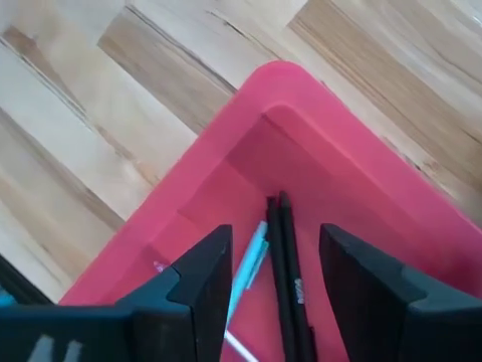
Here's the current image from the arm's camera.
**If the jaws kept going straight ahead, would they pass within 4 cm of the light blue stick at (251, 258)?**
No

